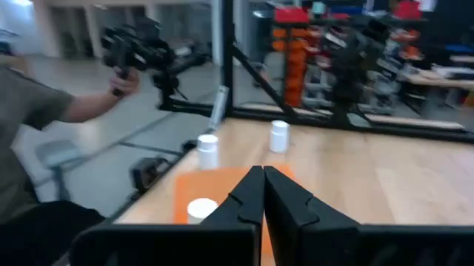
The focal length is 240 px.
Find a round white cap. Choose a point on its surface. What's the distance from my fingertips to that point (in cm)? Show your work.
Where the fingertips would meet: at (261, 174), depth ≈ 10.9 cm
Round white cap: at (201, 207), depth ≈ 30.1 cm
Forward = object depth - fingertip depth = 30.1 - 10.9 = 19.2 cm
Right of the fingertips ≈ -5.6 cm
Down from the fingertips ≈ 7.4 cm
Straight-line distance = √(forward² + right² + down²) = √(19.2² + (-5.6)² + 7.4²) = 21.3 cm
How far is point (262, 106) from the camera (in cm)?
87.0
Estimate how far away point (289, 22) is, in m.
2.10
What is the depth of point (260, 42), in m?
4.06
